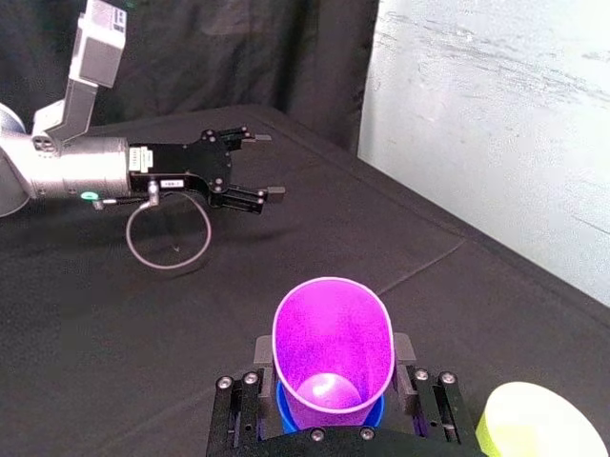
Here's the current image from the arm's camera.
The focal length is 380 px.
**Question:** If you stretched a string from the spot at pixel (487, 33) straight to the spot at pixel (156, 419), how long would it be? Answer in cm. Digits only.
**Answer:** 78

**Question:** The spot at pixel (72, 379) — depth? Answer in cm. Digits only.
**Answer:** 30

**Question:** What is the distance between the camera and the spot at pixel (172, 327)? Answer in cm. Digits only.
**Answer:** 35

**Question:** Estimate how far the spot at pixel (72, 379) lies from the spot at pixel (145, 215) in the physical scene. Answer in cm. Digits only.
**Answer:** 23

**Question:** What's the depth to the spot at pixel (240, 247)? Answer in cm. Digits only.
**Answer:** 45

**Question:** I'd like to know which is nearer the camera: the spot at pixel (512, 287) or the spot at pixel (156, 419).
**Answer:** spot at pixel (156, 419)

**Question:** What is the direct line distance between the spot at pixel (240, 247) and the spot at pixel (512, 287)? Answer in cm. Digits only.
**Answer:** 32

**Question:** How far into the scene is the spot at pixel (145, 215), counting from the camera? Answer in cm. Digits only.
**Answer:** 48

